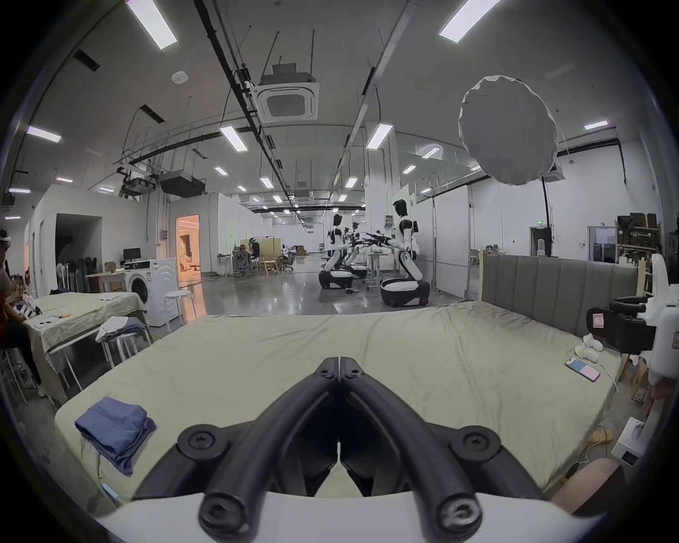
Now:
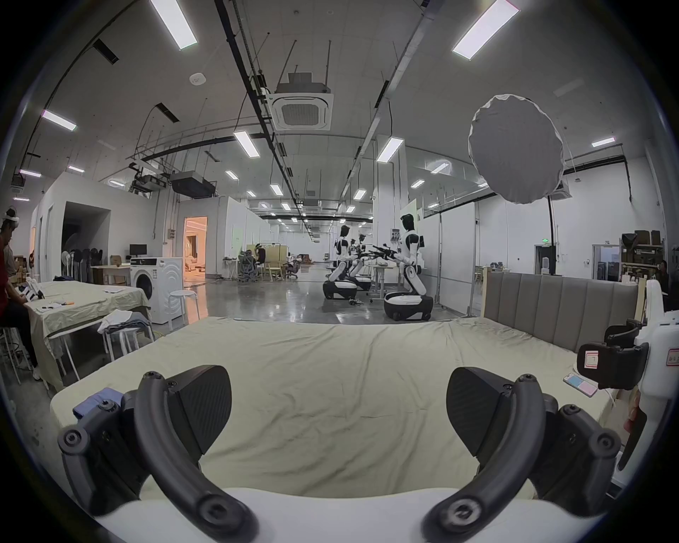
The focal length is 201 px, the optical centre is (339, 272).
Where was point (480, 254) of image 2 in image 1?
[474, 237]
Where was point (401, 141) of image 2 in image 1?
[390, 127]
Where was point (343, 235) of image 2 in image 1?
[336, 224]
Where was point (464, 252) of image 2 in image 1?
[458, 236]
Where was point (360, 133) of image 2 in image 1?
[348, 120]
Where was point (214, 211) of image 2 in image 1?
[206, 209]
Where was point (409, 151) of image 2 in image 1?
[399, 136]
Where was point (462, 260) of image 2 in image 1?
[457, 243]
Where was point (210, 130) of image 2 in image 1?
[196, 128]
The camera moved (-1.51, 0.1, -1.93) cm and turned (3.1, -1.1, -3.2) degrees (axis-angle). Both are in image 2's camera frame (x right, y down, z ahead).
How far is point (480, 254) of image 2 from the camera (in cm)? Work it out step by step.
In image 1: (474, 237)
Lens distortion: too large to triangulate
Estimated depth: about 980.4 cm
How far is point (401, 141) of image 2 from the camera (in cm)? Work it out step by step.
In image 1: (390, 127)
Lens distortion: too large to triangulate
Estimated depth: about 358.2 cm
